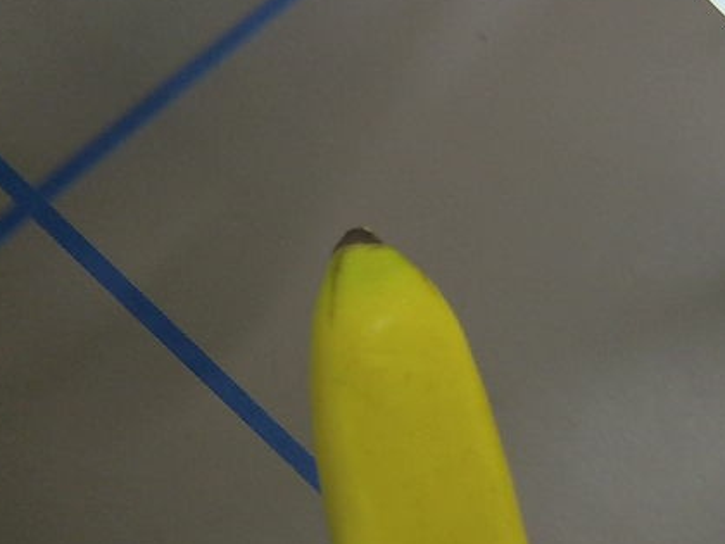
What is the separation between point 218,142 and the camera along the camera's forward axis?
418 mm

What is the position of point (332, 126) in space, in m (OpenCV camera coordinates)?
(-0.016, -0.079, 0.435)

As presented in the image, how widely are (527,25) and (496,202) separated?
0.122 m

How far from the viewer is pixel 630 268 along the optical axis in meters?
0.447

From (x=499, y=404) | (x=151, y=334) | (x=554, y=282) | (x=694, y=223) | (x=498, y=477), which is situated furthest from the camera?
(x=694, y=223)

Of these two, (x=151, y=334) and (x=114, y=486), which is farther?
(x=151, y=334)

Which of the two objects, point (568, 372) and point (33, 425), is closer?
point (33, 425)

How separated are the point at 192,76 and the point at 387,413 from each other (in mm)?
319

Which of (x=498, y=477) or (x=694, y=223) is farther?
(x=694, y=223)

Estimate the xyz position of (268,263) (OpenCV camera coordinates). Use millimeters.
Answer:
(-47, -4, 404)

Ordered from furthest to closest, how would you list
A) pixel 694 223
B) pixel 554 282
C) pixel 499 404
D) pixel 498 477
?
1. pixel 694 223
2. pixel 554 282
3. pixel 499 404
4. pixel 498 477

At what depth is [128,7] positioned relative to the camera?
1.411 feet

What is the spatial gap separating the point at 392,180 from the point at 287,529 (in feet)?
0.610

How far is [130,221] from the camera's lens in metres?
0.395

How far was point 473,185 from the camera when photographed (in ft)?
1.451

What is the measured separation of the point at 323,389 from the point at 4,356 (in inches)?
10.02

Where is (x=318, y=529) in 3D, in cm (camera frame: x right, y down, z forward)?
(-2.0, 11.8, 37.0)

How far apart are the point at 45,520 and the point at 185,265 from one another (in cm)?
12.9

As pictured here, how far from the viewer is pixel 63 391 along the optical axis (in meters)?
0.365

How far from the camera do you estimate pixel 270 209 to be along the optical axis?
0.413 meters

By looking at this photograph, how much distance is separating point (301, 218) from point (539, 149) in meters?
0.147

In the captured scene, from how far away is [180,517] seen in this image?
14.14 inches

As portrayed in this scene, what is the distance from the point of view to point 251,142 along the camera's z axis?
0.422 m
